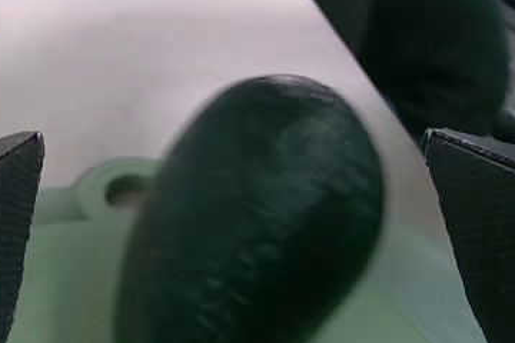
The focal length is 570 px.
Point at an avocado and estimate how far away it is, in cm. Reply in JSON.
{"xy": [259, 223], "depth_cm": 11.0}
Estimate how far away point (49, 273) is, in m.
0.15
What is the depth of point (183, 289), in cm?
10.7
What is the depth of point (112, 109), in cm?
24.1
